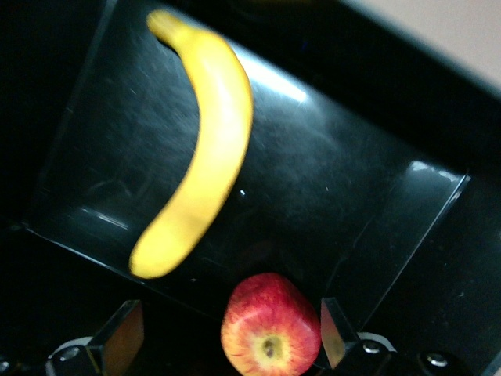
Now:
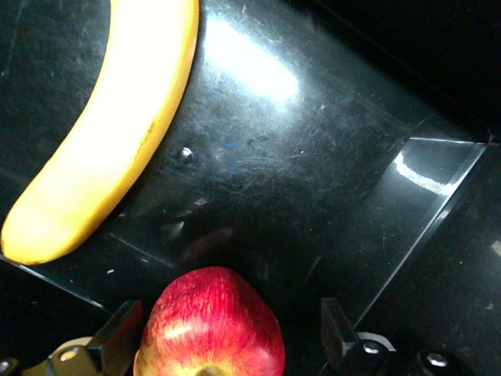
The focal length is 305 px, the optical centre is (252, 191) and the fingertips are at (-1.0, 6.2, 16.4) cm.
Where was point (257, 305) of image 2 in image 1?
[300, 298]
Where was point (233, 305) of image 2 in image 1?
[286, 297]
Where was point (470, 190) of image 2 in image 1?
[453, 210]
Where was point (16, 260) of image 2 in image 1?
[140, 276]
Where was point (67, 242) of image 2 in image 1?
[176, 261]
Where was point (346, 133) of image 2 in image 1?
[358, 174]
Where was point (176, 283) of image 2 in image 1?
[243, 284]
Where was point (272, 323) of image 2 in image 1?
[311, 309]
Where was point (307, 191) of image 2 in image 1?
[332, 216]
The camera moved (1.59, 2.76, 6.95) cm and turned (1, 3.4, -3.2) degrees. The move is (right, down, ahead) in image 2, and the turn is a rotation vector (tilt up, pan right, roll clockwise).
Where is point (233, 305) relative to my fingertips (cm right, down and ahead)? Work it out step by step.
In image 1: (286, 297)
Lens distortion: small
Corrected for the turn = (286, 297) rotated by (-1, -3.4, 3.2) degrees = (262, 304)
Disparity in x = 262 - 233 = 29 px
Pixels from centre = 262 - 252 = 10 px
Depth = (focal length * move right - pixels from centre * move ahead) / disparity = (305 * 1.59 - 10 * 6.95) / 29 = (484.95 - 69.5) / 29 = 415.45 / 29 = 14.3 cm
Right of the camera = (x - centre x) * depth / focal length = (233 - 252) * 14.3 / 305 = -0.9 cm
Down from the camera = (y - centre y) * depth / focal length = (305 - 191) * 14.3 / 305 = 5.3 cm
Offset = (right, down, depth) - fingertips = (-0.9, 5.3, 14.3) - (-1.0, 6.2, 16.4) = (0.1, -0.9, -2.1) cm
Would closing now pinch that exact spot? maybe
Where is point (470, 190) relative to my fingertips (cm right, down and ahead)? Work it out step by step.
In image 1: (453, 210)
Lens distortion: small
Corrected for the turn = (453, 210) rotated by (-1, -3.4, 3.2) degrees = (427, 225)
Disparity in x = 427 - 470 = -43 px
Pixels from centre = 427 - 252 = 175 px
Depth = (focal length * move right - pixels from centre * move ahead) / disparity = (305 * 1.59 - 175 * 6.95) / (-43) = (484.95 - 1216.25) / (-43) = -731.3 / (-43) = 17.0 cm
Right of the camera ~ 12.3 cm
Down from the camera ~ 0.0 cm
Offset = (right, down, depth) - fingertips = (12.3, 0.0, 17.0) - (-1.0, 6.2, 16.4) = (13.3, -6.2, 0.6) cm
Would closing now pinch that exact spot? no
